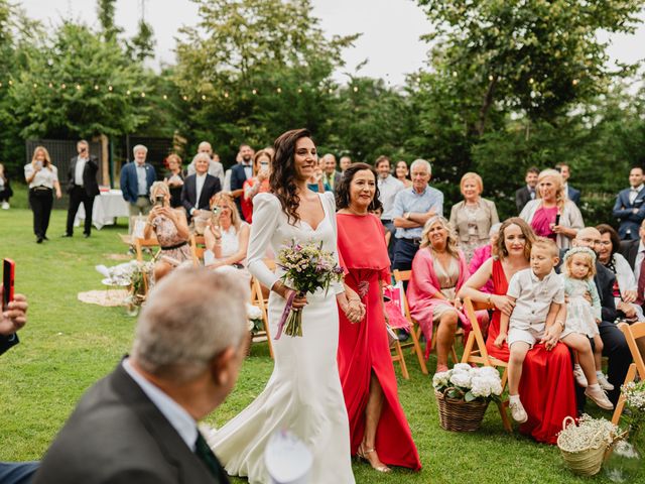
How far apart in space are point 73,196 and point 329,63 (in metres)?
8.85

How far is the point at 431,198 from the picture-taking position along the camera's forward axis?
28.4 ft

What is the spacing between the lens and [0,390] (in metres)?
5.53

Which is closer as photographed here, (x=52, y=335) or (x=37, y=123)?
(x=52, y=335)

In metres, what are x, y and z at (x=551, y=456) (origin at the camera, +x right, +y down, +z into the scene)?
(1.77, 1.66, 4.80)

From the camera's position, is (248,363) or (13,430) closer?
(13,430)

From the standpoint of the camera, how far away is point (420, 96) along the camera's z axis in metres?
14.5

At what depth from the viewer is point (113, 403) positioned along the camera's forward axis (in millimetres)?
1455

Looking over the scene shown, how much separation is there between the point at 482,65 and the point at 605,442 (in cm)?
1060

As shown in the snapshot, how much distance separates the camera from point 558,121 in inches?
559

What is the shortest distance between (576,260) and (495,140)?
25.3 feet

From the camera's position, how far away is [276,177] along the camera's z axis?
13.0 feet

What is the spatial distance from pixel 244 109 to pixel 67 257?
456 inches

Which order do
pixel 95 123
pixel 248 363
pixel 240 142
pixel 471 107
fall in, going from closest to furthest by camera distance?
pixel 248 363, pixel 471 107, pixel 240 142, pixel 95 123

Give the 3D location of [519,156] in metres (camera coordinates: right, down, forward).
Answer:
(4.10, -1.77, 12.93)

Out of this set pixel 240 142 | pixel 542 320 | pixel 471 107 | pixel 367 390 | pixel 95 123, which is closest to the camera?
pixel 367 390

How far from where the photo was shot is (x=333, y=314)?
395 cm

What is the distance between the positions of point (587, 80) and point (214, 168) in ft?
27.3

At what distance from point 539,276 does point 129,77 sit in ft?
80.7

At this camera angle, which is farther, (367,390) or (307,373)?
(367,390)

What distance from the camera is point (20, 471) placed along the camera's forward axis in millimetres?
2275

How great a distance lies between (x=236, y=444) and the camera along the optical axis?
13.7 feet

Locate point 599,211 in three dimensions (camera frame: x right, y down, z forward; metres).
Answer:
(5.68, -0.63, 12.75)
